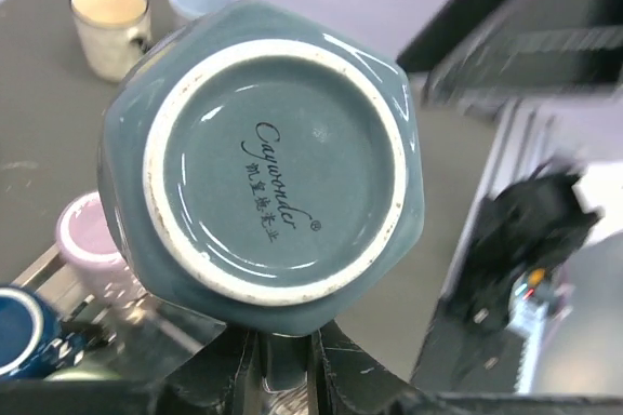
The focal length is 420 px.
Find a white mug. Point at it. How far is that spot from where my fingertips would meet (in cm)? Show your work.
Where the fingertips would meet: at (285, 309), depth ~ 14.9 cm
White mug: at (111, 22), depth ~ 49.4 cm
Ahead = object depth - fingertip depth = 49.4 - 14.9 = 34.5 cm
Right of the fingertips ~ -20.3 cm
Down from the fingertips ~ -29.4 cm
Total distance = sqrt(ahead**2 + right**2 + down**2) = sqrt(34.5**2 + (-20.3)**2 + (-29.4)**2) = 49.7 cm
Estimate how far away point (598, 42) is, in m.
0.18
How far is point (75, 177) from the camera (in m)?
0.49
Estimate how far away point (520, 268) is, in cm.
46.9
